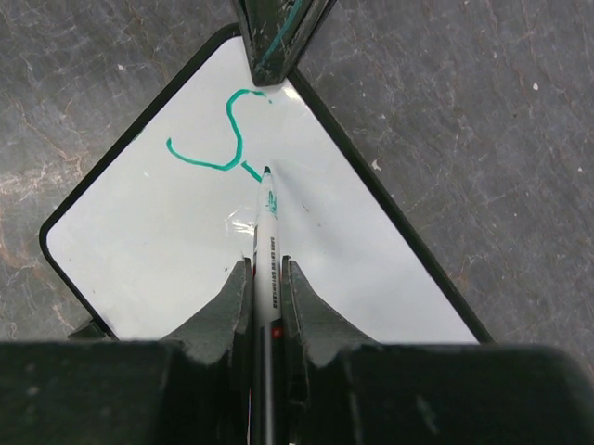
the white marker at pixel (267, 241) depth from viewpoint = 14.8 centimeters
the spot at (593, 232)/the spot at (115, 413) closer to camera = the spot at (115, 413)
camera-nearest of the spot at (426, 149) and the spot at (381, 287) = the spot at (381, 287)
